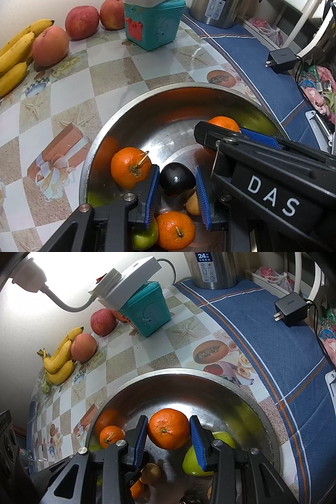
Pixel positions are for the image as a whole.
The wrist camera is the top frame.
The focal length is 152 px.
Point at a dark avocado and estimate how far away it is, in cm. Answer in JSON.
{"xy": [177, 177], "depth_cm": 11.2}
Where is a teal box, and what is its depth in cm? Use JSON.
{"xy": [153, 27], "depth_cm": 18.0}
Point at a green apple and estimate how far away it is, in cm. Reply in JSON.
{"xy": [145, 236], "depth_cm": 7.7}
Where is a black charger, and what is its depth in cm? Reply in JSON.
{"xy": [283, 60], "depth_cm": 24.3}
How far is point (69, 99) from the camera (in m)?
0.158
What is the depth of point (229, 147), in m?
0.058
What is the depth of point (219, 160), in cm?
6.3
